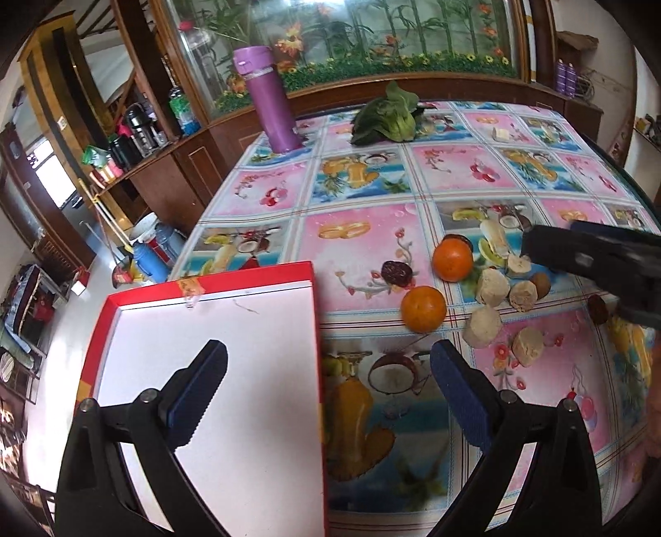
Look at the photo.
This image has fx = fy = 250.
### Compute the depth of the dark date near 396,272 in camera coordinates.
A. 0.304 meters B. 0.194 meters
B.

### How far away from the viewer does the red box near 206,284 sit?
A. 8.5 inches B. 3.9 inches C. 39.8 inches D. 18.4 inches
A.

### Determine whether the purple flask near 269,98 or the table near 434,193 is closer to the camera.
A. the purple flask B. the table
B.

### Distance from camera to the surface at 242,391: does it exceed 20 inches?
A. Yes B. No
B.

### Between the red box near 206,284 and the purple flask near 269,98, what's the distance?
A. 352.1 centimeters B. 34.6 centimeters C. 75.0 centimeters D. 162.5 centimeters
B.

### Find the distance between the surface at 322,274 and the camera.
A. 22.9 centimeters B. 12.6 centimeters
A.

